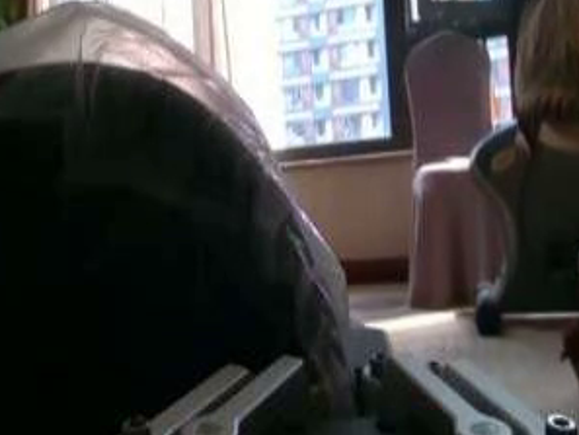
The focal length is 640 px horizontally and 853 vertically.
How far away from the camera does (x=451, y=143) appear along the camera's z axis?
9.579 feet

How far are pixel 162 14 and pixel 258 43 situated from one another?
511 millimetres

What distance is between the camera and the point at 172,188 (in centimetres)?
21.1

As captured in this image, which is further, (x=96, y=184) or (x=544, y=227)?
(x=544, y=227)

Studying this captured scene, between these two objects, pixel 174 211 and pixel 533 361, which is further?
pixel 533 361

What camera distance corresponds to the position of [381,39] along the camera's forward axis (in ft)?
10.70

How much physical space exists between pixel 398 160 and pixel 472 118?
0.38 meters

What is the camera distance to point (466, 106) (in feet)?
9.62

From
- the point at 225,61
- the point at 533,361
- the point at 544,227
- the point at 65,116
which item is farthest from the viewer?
the point at 225,61

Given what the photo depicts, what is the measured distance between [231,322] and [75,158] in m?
0.07

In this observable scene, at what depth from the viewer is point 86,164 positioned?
20.6 centimetres

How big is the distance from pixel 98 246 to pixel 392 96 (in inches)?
123.37

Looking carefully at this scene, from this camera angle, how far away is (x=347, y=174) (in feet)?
10.36

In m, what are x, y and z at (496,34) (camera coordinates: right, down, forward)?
(1.027, -0.685, 3.101)

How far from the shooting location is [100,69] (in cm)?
20.5

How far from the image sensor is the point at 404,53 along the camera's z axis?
3219 millimetres

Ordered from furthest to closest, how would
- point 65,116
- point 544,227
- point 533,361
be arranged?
point 544,227
point 533,361
point 65,116

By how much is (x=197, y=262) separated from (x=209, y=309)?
13 millimetres

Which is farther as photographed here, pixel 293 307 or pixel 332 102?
pixel 332 102

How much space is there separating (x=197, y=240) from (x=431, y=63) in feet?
9.56

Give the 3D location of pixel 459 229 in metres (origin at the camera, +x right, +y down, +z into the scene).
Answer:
(0.667, 0.031, 2.509)

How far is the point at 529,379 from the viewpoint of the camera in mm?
1638

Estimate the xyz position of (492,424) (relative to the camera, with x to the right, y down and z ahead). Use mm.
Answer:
(47, 36, 151)
